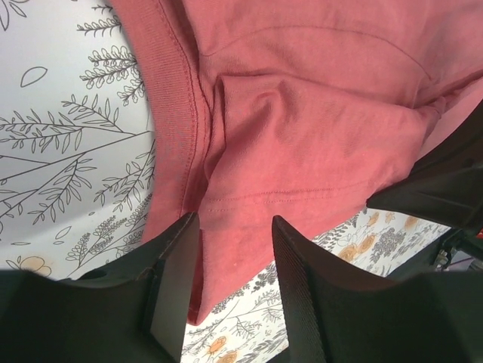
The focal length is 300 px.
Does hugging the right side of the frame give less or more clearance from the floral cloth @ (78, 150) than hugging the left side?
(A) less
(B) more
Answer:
(B) more
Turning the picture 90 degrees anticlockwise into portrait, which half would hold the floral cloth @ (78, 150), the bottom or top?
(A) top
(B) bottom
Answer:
(B) bottom
